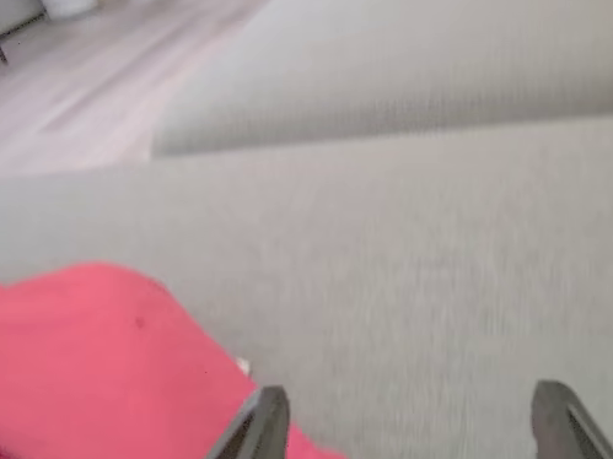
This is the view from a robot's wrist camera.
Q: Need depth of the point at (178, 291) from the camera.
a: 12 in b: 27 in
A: a
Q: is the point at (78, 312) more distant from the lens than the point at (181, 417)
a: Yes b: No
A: a
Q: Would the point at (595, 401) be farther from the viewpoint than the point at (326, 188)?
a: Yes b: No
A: b
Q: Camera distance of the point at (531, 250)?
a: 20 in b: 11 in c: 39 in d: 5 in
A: b
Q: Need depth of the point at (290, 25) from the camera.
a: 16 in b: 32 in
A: b
